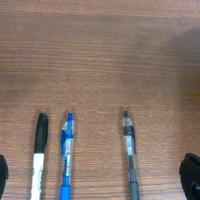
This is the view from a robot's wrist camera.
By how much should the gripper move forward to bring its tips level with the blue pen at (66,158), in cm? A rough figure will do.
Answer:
Ignoring sideways offset, the blue pen at (66,158) is ahead of the fingertips along the gripper's pointing direction by 10 cm.
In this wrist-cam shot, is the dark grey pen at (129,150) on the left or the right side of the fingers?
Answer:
To bring the tool in line with the dark grey pen at (129,150), nudge it right.
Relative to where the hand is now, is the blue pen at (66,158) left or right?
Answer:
To line up with the blue pen at (66,158), the gripper must shift left.
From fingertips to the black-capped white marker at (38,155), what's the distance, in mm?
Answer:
The straight-line distance between the gripper tips and the black-capped white marker at (38,155) is 143 mm.
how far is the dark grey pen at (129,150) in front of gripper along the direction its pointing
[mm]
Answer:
The along-axis distance from the fingertips to the dark grey pen at (129,150) works out to 106 mm.
